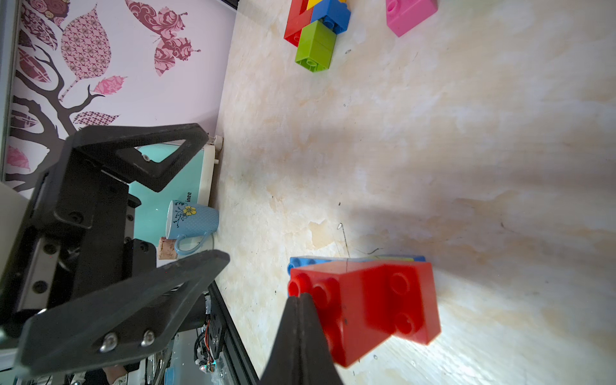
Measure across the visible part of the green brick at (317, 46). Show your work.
True size: about 4.2 cm
Endpoints: (299, 42), (333, 50)
Apparent size = sqrt((333 - 299)^2 + (50 - 42)^2) = 35 px
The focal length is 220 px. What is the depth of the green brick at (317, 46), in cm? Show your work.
Depth = focal length * true size / apparent size = 220 * 4.2 / 35 = 26.4 cm
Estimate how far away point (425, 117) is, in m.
0.165
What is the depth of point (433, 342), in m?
0.142
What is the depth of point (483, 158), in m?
0.134
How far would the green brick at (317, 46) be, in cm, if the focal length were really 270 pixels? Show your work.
Depth = focal length * true size / apparent size = 270 * 4.2 / 35 = 32.4 cm
